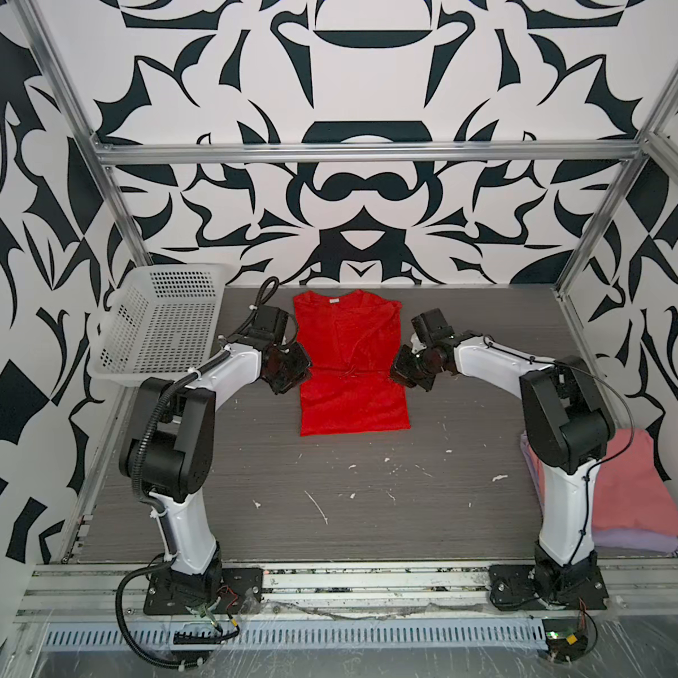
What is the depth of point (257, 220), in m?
1.116
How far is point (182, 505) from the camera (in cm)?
53.2
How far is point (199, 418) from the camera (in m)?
0.507
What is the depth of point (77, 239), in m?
0.926
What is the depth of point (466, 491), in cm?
87.0
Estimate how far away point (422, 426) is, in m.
0.962
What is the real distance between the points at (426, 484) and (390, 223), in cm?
65.1
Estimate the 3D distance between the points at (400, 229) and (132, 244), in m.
0.711
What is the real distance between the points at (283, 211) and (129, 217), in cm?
39.2
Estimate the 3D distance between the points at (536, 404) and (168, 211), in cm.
96.3
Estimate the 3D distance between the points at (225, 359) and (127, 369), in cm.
55.3
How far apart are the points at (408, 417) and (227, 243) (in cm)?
65.4
